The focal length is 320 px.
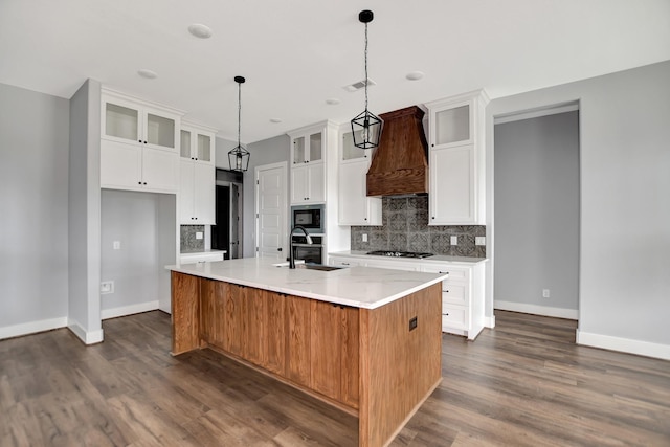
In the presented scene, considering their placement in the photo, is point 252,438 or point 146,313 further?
point 146,313

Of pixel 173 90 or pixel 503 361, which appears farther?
pixel 173 90

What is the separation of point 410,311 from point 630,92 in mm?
3201

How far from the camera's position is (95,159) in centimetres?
347

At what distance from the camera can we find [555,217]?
4.40 metres

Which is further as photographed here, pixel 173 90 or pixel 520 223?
pixel 520 223

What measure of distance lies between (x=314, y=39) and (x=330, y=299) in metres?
2.12

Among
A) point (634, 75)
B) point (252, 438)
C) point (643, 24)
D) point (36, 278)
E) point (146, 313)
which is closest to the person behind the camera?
point (252, 438)

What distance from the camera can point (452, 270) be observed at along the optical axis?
360 centimetres

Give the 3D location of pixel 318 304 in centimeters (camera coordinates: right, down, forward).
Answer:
(-10, 52, 208)

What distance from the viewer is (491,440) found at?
188cm

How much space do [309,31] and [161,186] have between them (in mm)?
2797

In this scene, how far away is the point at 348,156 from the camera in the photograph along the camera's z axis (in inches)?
190

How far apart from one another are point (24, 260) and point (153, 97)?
2.34m

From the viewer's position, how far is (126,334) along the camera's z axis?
3670 millimetres

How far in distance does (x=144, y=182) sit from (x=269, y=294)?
266 cm

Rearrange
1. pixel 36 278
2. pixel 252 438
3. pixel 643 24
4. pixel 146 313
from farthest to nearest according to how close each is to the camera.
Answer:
1. pixel 146 313
2. pixel 36 278
3. pixel 643 24
4. pixel 252 438

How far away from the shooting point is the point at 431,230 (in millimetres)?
4371

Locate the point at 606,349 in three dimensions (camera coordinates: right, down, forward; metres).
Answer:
(2.71, 1.25, 3.21)

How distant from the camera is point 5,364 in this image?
2.85 m

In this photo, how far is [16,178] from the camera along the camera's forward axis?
356 cm

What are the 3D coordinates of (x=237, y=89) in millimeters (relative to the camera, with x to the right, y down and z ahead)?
(-1103, -1510, 3619)

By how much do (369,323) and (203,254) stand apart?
11.8 feet
